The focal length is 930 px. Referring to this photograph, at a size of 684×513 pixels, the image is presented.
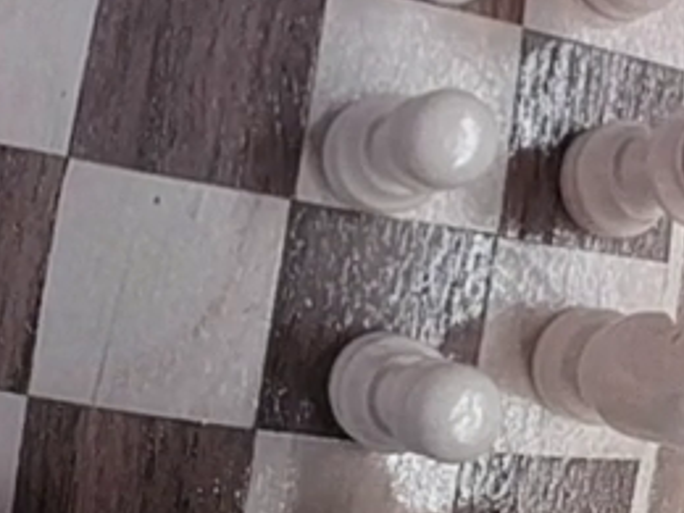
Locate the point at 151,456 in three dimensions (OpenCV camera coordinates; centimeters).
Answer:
(-2.4, 2.6, 11.7)

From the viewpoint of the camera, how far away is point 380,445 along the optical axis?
0.119 metres

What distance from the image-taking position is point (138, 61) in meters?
0.116

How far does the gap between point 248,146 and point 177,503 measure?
0.048m

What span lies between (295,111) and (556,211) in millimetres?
41

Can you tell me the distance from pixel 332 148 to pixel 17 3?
4.5 centimetres

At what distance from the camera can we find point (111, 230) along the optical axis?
11.5 cm

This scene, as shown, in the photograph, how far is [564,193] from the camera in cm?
13.1

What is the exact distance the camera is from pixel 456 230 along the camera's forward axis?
128mm

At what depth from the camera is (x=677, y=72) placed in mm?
139

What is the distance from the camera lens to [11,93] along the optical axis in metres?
0.112

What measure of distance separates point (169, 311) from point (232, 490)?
0.082 ft

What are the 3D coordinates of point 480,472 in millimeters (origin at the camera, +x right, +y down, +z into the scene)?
(19, 31, 130)

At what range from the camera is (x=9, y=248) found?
0.112 metres

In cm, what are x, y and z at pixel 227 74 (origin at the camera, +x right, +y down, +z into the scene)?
(-1.5, -2.4, 11.9)

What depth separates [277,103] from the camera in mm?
121

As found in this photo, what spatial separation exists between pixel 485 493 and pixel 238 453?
1.42 inches

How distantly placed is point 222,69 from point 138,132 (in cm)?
1.4
